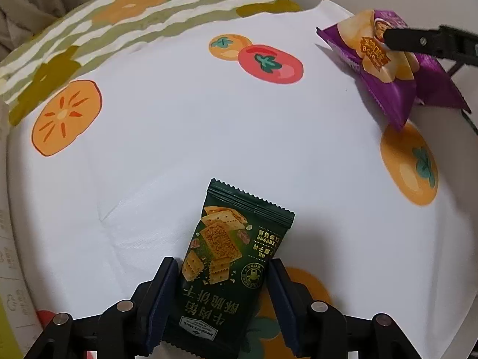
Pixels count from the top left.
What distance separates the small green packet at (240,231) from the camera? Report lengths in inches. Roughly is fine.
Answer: About 4 in.
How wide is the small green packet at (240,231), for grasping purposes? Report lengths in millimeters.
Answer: 39 mm
